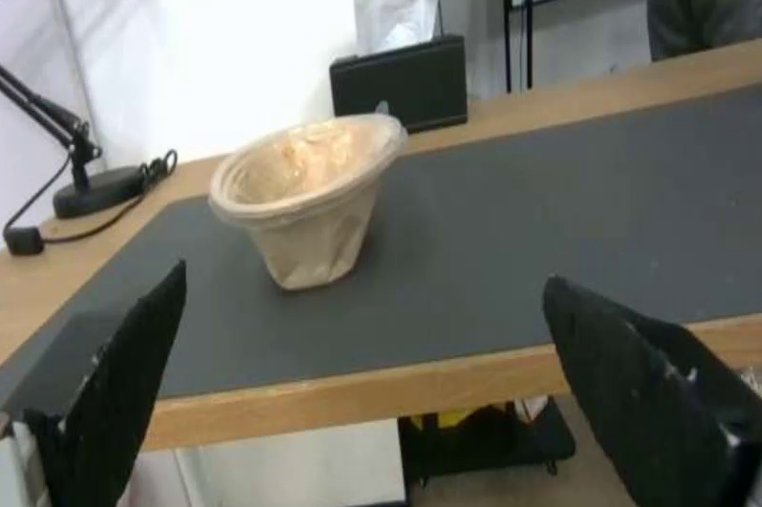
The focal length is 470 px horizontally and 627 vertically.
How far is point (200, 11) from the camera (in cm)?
82.8
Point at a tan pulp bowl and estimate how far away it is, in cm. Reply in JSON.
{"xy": [309, 196], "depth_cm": 28.6}
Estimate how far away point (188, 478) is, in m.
1.12
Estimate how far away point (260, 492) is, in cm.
120.2
